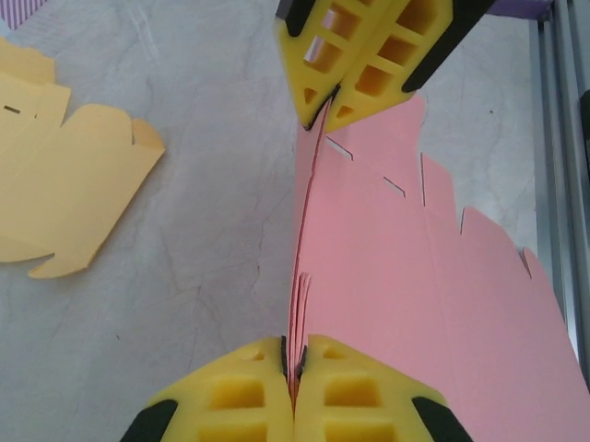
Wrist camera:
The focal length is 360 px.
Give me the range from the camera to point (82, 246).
Around 33.5 cm.
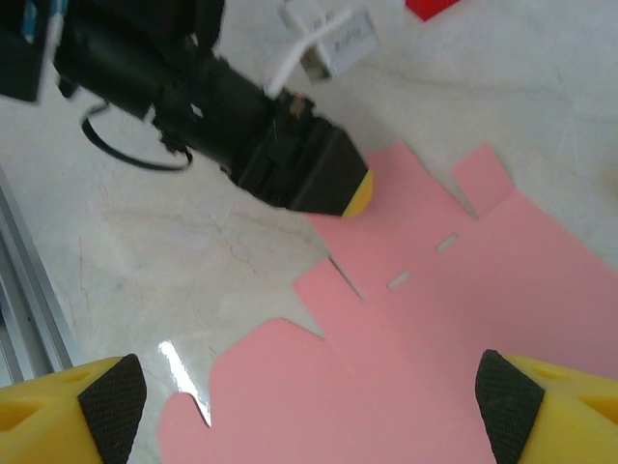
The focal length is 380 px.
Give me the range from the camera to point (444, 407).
Around 23.9 cm.
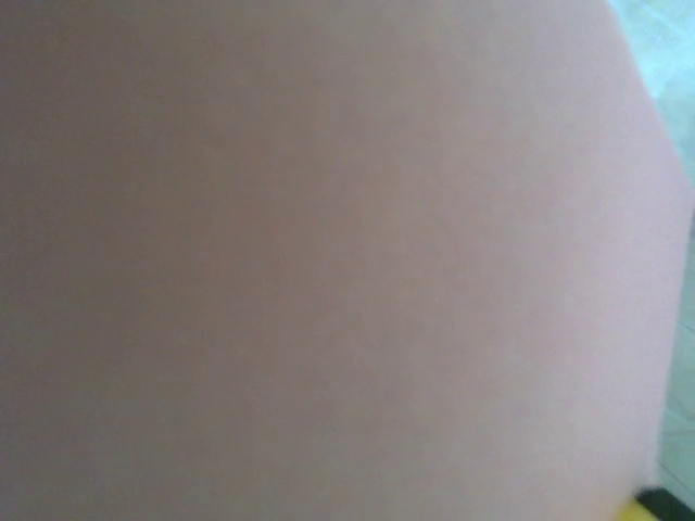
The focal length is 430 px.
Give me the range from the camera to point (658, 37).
Around 6.3 cm.
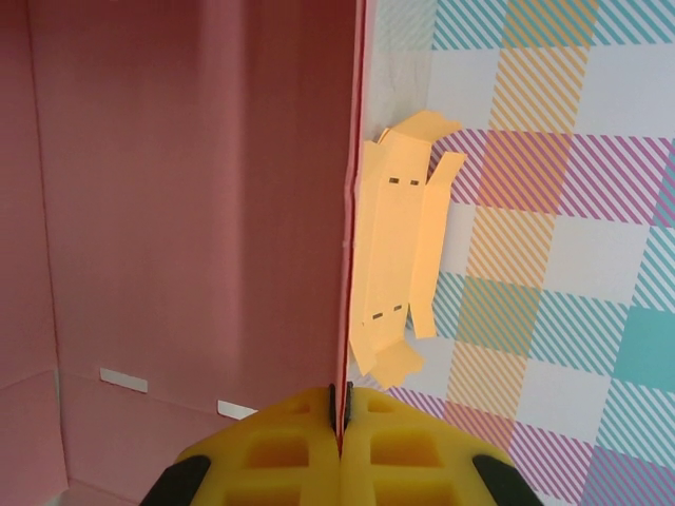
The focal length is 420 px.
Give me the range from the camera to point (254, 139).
Around 11.2 cm.
